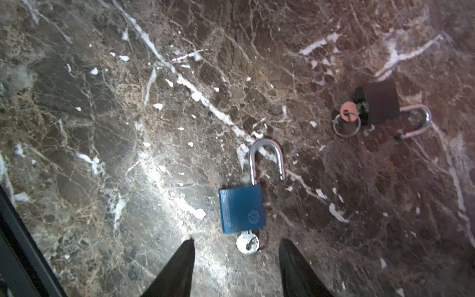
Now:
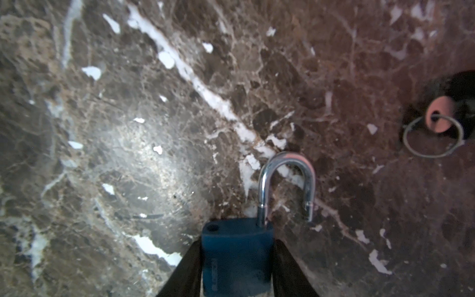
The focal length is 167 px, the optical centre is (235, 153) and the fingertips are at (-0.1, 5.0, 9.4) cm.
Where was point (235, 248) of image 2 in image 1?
[236, 195]
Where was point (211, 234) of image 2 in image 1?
[224, 190]
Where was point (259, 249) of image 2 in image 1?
[250, 195]
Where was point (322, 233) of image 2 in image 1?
[293, 192]
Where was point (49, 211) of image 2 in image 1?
[128, 184]
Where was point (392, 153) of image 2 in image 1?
[329, 137]
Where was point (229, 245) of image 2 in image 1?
[232, 194]
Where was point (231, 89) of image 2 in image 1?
[229, 108]
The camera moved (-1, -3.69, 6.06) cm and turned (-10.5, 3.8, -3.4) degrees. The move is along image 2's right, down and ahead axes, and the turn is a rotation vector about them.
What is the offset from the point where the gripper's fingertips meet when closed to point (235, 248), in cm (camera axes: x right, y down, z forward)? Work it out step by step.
Same point in image 1: (236, 195)
Lens distortion: small
With the camera's turn undone = (236, 195) rotated by (10.5, -3.8, 3.4) degrees = (223, 163)
Shift in y = 163 - 248 = -85 px
Pixels from centre = 163 - 153 = 10 px
Depth = (focal length * move down - pixels from centre * move ahead) / shift = (167 * (-3.69) - 10 * 6.06) / (-85) = (-616.23 - 60.6) / (-85) = -676.83 / (-85) = 8.0 cm
Right of the camera ≈ 0.0 cm
Down from the camera ≈ 4.2 cm
Offset = (right, down, depth) - fingertips = (0.0, 4.2, 8.0) - (-0.1, 5.0, 9.4) = (0.1, -0.8, -1.4) cm
Between the fingers? maybe
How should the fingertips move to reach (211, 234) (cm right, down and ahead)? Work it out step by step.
Same point in image 1: (224, 190)
Lens distortion: small
With the camera's turn undone = (224, 190) rotated by (10.5, -3.8, 3.4) degrees = (212, 158)
Shift in y = 158 - 234 = -76 px
Pixels from centre = 158 - 153 = 5 px
Depth = (focal length * move down - pixels from centre * move ahead) / shift = (167 * (-3.69) - 5 * 6.06) / (-76) = (-616.23 - 30.3) / (-76) = -646.53 / (-76) = 8.5 cm
Right of the camera ≈ -1.2 cm
Down from the camera ≈ 3.8 cm
Offset = (right, down, depth) - fingertips = (-1.2, 3.8, 8.5) - (-0.1, 5.0, 9.4) = (-1.1, -1.2, -0.9) cm
Between the fingers? maybe
